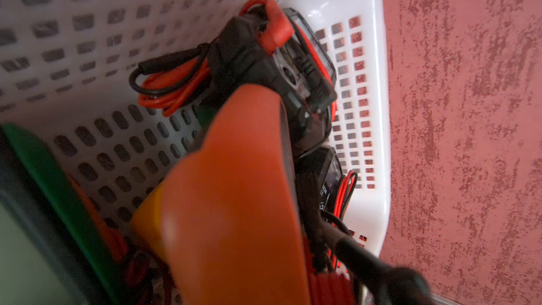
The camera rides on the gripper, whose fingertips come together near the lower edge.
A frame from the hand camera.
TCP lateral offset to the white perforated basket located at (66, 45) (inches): 3.0 left
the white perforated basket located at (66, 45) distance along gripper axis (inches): 0.9
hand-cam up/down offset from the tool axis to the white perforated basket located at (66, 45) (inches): 3.7 up
